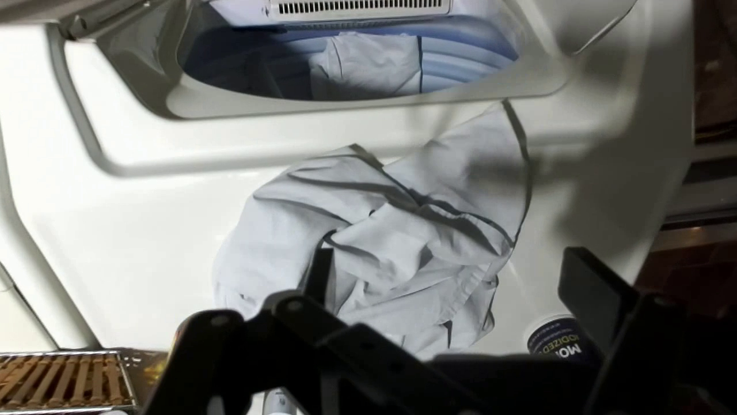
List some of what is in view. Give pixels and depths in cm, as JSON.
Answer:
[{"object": "blue drum", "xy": [460, 58], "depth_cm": 83.7}]

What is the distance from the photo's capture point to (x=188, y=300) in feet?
1.595

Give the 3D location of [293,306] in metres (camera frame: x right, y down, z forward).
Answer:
(-0.020, 0.025, 0.111)

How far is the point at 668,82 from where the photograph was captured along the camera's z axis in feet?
1.346

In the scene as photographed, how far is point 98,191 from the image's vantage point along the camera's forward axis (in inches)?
15.71

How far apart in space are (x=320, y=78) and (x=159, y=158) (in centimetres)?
58.0

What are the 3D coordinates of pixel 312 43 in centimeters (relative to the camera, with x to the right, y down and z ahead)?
(-12.3, -34.8, 88.4)

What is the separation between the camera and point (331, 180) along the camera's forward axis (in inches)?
14.86

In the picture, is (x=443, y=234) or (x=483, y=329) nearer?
(x=443, y=234)

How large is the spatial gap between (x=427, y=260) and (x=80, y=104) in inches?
14.21

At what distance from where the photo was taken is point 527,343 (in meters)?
0.606

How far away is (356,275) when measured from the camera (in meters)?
0.394

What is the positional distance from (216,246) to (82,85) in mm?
197

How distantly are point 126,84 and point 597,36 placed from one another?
1.482 feet

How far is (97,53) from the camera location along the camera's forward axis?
0.399m

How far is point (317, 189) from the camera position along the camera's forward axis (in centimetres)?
35.5

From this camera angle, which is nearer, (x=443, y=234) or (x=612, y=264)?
(x=443, y=234)
